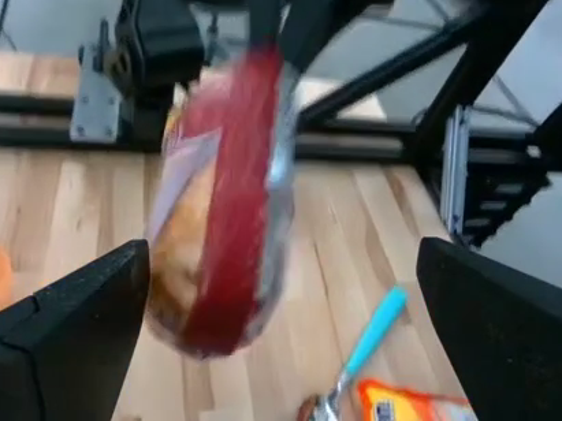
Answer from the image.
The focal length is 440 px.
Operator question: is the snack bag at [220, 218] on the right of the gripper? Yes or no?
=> No.
